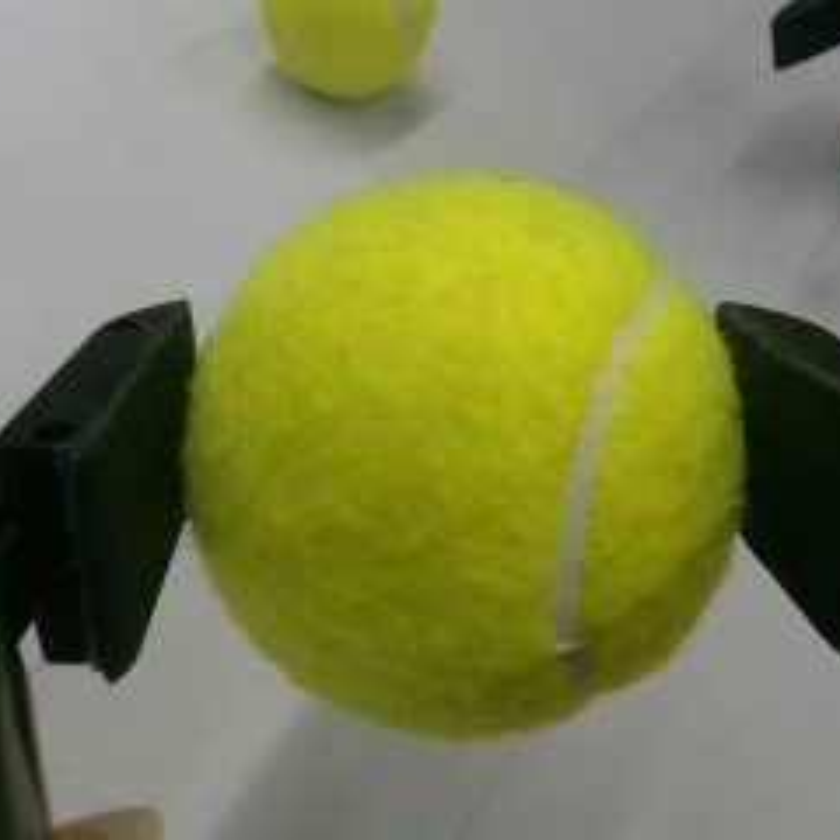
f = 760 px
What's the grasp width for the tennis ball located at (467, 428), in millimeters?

That'd be about 66mm.

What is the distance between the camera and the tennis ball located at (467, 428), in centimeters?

7.6cm.

